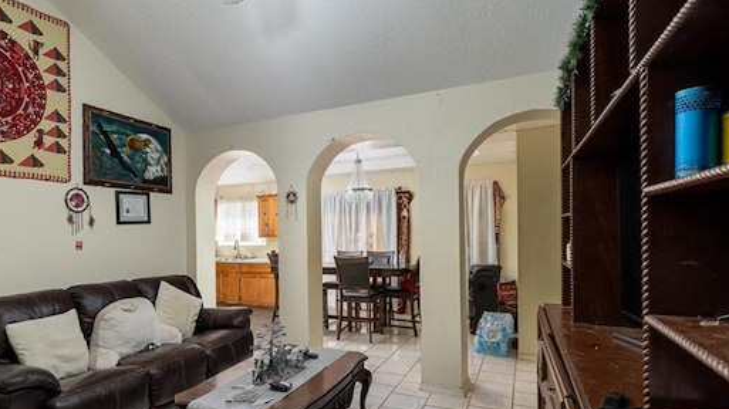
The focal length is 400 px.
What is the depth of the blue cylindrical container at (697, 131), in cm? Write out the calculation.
Endpoints: (695, 86), (695, 174)
True span: about 16.8 cm
Span in pixels = 174 - 86 = 88 px
Depth = focal length * true span / span in pixels = 400 * 16.8 / 88 = 76.4 cm
